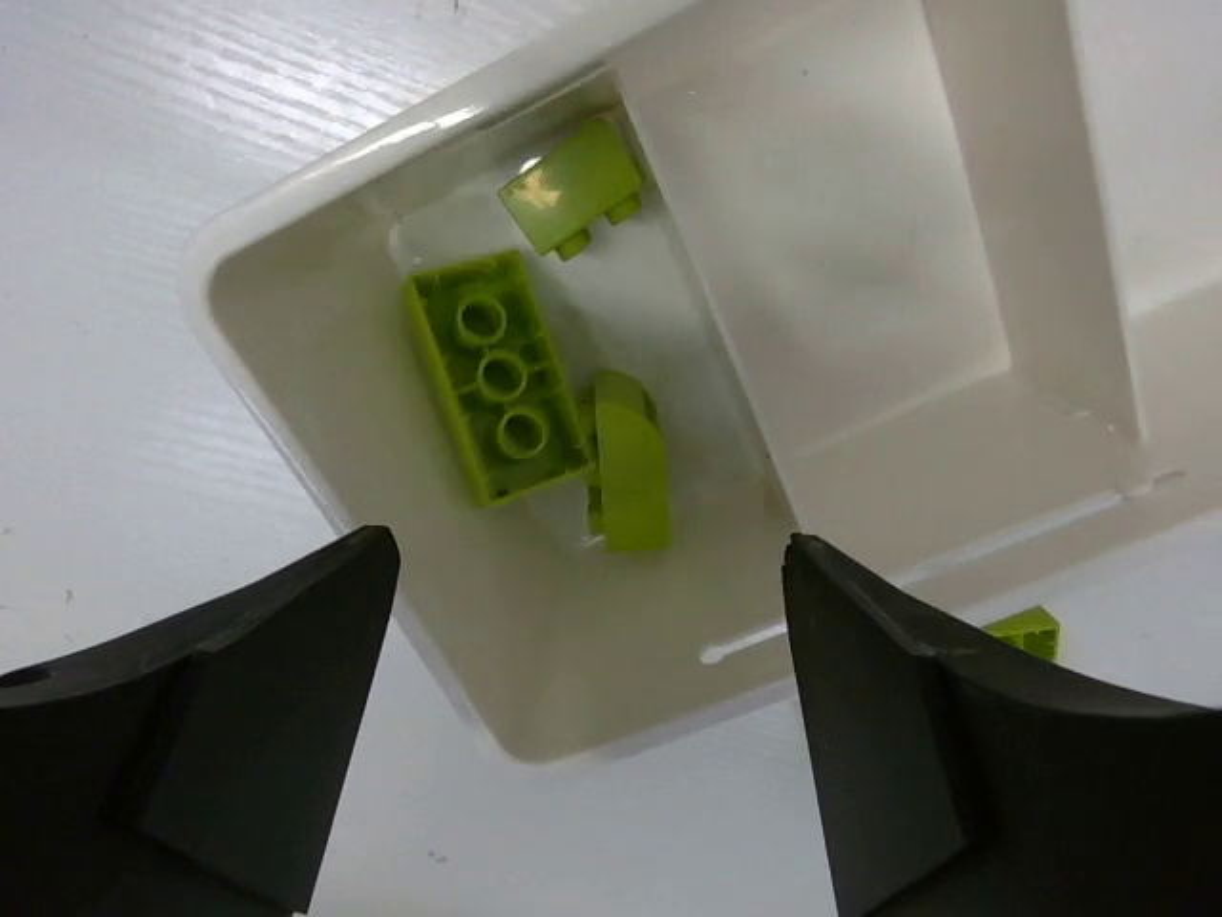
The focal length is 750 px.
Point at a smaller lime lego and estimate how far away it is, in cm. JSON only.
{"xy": [587, 180], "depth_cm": 18.2}
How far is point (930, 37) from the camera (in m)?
0.200
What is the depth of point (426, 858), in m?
0.311
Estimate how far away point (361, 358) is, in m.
0.183
